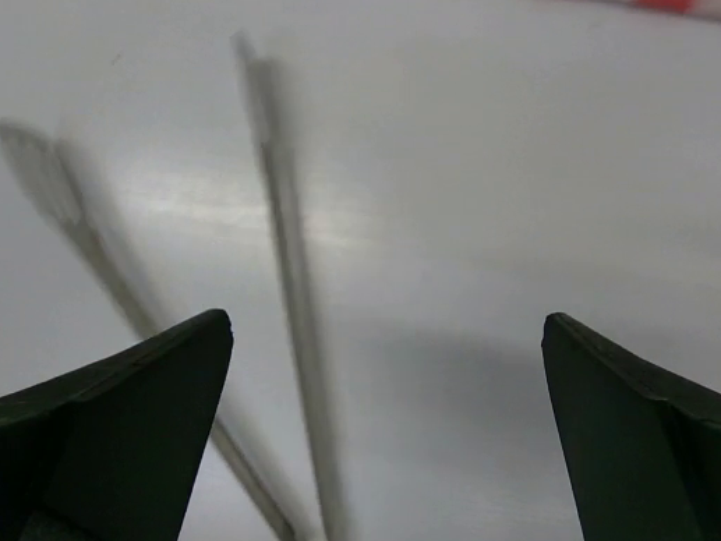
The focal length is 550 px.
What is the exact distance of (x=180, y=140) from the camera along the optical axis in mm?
297

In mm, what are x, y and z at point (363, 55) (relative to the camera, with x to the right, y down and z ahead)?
(2, -114, 287)

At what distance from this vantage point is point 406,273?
28.8 centimetres

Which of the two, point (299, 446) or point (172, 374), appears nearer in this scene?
point (172, 374)

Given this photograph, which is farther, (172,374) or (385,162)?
(385,162)

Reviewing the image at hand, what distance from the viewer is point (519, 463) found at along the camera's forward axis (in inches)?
11.18

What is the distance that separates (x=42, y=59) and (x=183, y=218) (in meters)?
0.115

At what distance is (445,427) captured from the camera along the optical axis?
0.287 meters

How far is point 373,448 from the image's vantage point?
291 millimetres

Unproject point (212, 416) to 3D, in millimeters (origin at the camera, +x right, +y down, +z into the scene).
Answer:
(-37, 37, 144)

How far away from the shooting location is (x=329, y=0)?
288mm

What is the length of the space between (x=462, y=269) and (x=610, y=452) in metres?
0.190

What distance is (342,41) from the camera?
288mm

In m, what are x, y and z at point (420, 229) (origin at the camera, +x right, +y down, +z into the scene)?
(0.032, -0.022, 0.287)

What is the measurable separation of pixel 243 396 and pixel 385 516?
98 millimetres

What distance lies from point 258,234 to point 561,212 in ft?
0.525

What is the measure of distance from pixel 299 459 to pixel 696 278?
0.231 metres

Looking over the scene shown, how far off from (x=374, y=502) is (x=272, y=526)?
0.056m

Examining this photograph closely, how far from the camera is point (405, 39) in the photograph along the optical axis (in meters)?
0.285

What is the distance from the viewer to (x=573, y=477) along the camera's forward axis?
12.1 centimetres
